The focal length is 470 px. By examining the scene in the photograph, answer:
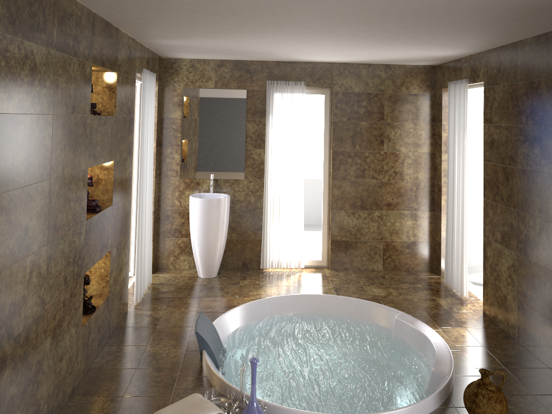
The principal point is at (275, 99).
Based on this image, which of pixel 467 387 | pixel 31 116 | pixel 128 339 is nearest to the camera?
pixel 31 116

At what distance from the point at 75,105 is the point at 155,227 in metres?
2.90

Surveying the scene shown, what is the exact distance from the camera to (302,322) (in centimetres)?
391

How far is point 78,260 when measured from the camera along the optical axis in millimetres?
3036

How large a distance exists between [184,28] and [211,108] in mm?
1959

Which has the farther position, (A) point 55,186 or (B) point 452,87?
(B) point 452,87

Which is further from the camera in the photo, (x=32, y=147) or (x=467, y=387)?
(x=467, y=387)

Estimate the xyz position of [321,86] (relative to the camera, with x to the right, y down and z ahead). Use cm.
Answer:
(55, -16, 567)

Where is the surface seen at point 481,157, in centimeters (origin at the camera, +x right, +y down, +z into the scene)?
(235, 66, 534)

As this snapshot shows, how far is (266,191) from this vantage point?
5.54 m

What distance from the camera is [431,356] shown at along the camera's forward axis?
3.30m

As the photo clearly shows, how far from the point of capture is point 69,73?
282 cm

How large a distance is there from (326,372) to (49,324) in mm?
1803

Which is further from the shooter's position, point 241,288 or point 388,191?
point 388,191

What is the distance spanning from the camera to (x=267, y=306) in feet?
13.3

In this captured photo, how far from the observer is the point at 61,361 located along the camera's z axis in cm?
281

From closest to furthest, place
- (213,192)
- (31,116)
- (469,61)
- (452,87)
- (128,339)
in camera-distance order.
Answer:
(31,116) → (128,339) → (469,61) → (452,87) → (213,192)

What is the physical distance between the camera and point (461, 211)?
15.9ft

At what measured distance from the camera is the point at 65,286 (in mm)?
2835

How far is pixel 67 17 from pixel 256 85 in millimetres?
3058

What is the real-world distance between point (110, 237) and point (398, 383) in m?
2.35

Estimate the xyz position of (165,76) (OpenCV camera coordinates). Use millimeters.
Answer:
(-1329, -276, 5588)

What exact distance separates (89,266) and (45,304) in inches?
27.1
